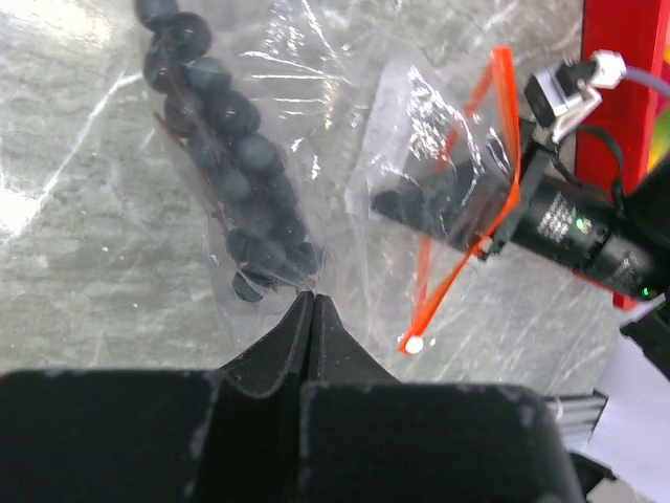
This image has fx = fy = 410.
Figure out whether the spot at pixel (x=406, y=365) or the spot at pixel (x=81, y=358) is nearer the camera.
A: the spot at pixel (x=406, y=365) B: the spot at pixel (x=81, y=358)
B: the spot at pixel (x=81, y=358)

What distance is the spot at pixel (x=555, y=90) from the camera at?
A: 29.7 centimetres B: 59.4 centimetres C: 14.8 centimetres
A: 29.7 centimetres

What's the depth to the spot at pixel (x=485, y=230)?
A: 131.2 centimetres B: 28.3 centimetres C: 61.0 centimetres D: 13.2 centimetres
B: 28.3 centimetres

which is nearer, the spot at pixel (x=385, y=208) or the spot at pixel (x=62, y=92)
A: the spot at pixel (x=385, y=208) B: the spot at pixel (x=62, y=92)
B: the spot at pixel (x=62, y=92)

